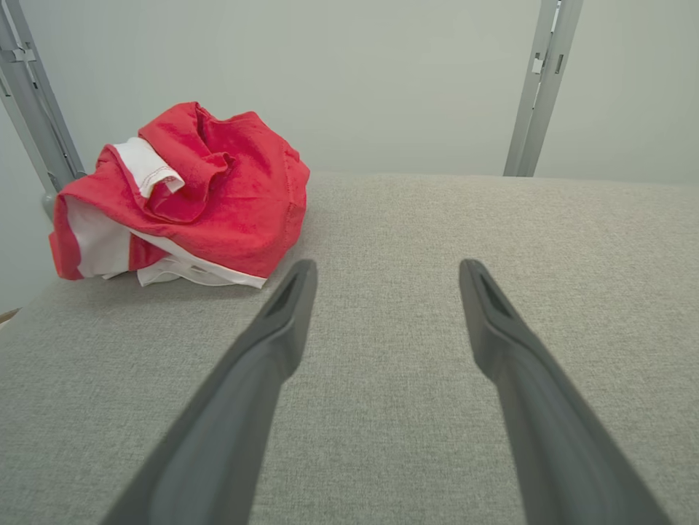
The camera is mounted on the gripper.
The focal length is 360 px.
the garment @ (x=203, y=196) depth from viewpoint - 0.273m
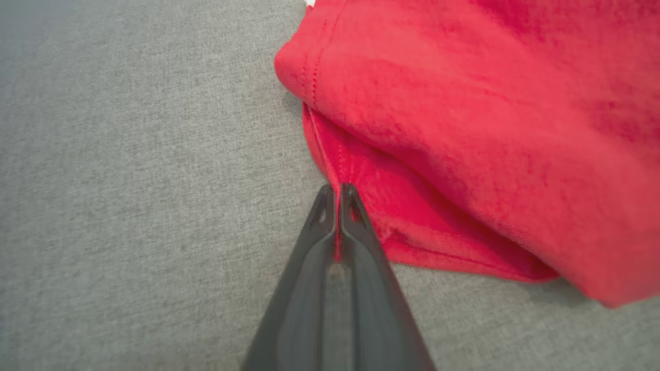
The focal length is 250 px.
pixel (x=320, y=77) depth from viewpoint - 0.100m
